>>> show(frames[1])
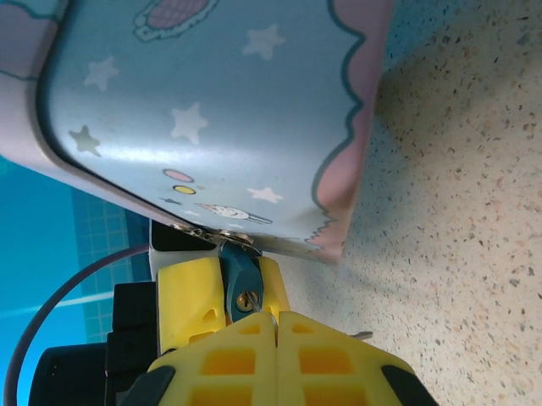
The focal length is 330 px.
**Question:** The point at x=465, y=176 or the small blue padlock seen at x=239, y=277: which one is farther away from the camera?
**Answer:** The point at x=465, y=176

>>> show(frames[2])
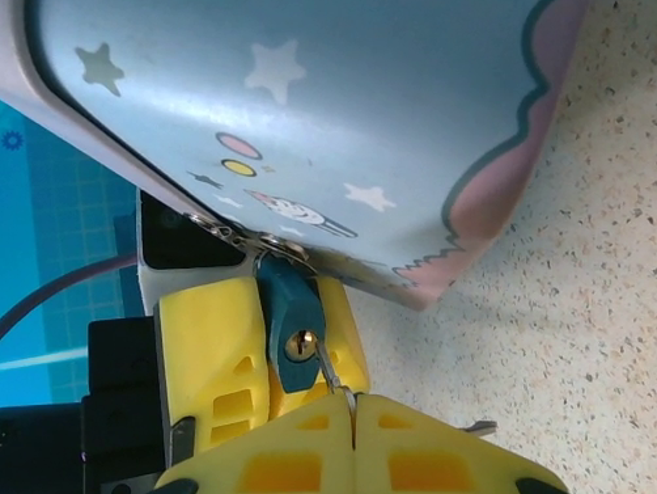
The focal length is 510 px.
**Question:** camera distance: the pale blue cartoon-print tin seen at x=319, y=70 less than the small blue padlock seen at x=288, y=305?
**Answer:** Yes

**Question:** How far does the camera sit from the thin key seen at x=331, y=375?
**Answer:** 5.1 inches

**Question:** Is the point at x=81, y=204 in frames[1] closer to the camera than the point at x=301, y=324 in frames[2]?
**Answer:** No

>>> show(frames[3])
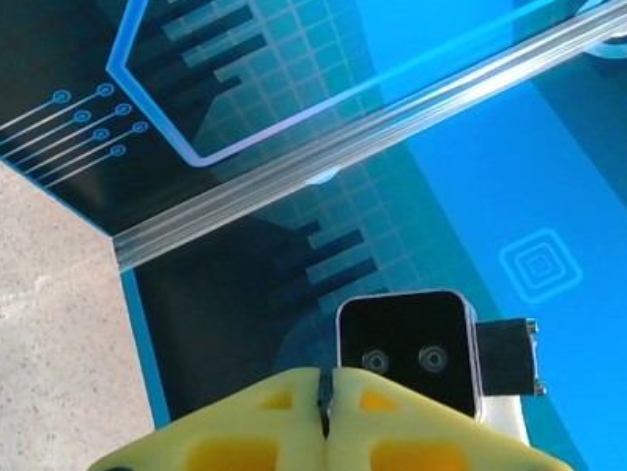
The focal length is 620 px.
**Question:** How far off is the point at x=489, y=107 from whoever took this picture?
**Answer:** 31.8 inches

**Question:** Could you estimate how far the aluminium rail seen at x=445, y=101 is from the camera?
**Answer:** 31.9 inches

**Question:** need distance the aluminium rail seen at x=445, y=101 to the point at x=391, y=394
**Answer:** 30.4 inches

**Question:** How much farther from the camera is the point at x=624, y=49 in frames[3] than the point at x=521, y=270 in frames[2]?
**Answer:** 21.3 inches

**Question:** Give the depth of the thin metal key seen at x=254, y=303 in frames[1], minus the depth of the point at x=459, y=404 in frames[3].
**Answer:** -2.7 inches

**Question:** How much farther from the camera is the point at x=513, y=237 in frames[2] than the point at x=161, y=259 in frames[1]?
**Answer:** 1.7 inches

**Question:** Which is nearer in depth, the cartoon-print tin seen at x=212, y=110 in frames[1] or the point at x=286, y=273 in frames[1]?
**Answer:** The cartoon-print tin seen at x=212, y=110 in frames[1]

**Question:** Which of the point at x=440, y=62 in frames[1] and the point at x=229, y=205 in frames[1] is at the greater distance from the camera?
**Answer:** The point at x=440, y=62 in frames[1]

